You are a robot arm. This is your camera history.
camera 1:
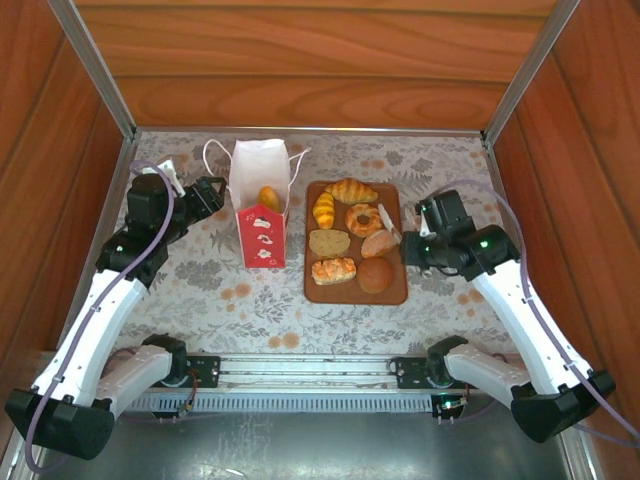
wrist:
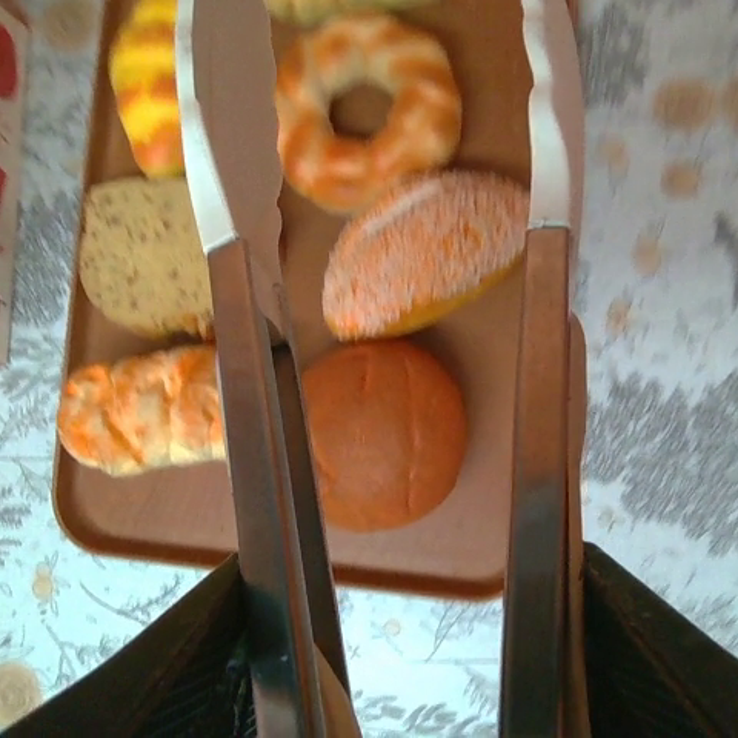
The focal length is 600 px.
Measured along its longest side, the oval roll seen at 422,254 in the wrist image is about 4 inches.
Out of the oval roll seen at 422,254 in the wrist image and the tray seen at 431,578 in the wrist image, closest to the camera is the oval roll.
